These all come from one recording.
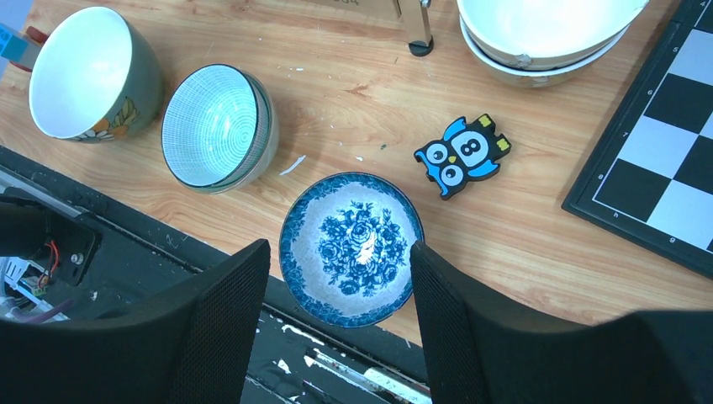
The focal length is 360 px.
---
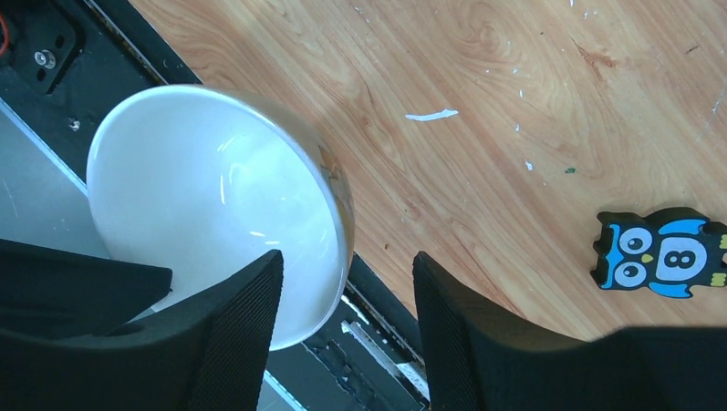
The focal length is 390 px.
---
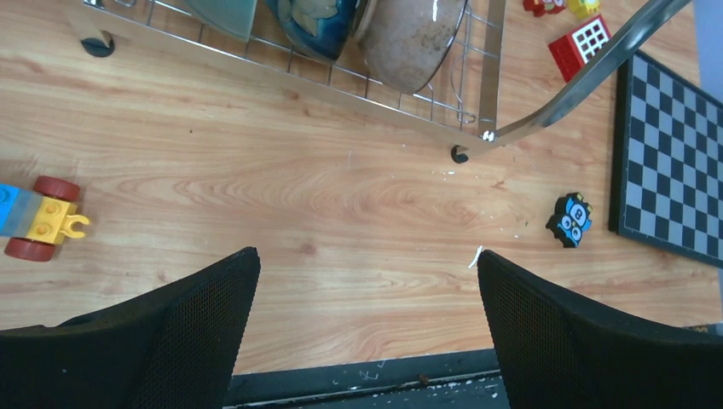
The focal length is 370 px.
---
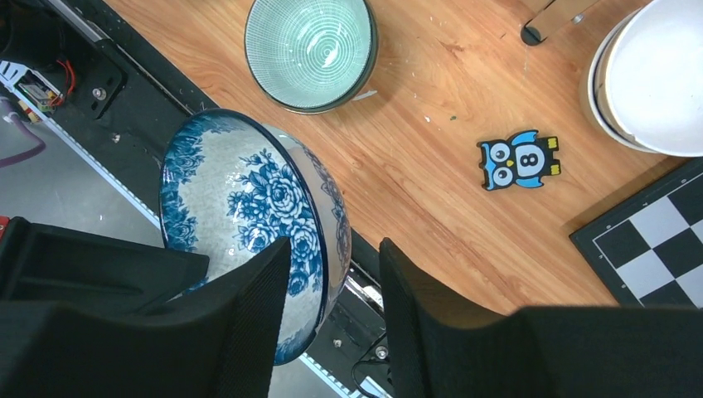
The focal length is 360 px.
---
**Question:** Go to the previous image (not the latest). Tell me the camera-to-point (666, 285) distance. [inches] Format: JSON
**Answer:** {"answer_in": 23.4}

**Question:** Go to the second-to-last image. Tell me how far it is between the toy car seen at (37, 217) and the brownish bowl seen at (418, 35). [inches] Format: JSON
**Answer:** {"answer_in": 12.2}

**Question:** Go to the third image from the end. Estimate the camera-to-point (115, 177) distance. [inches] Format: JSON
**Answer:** {"answer_in": 6.1}

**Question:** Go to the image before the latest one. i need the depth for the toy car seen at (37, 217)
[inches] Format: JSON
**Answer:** {"answer_in": 10.3}

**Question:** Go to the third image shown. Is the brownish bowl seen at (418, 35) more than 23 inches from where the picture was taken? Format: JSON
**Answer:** {"answer": false}

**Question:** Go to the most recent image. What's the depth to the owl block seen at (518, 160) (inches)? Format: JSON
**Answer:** {"answer_in": 13.2}

